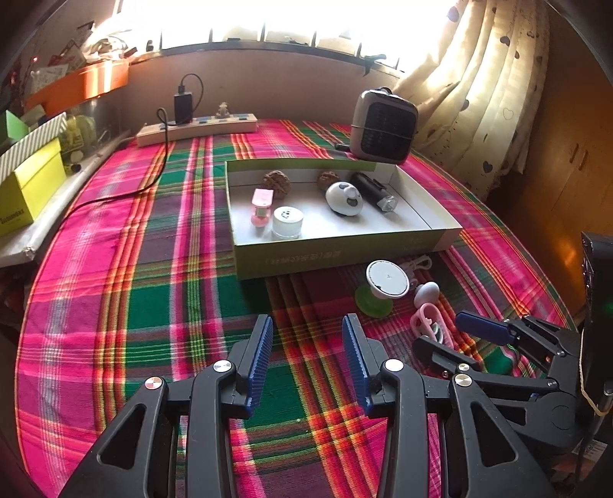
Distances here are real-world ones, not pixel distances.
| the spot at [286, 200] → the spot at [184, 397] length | 225 mm. |
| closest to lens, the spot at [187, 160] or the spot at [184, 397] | The spot at [184, 397]. |
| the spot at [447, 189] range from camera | 393 mm. |
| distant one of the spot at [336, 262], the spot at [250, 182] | The spot at [250, 182]. |
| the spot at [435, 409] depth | 61 mm. |
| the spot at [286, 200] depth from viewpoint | 256 mm. |
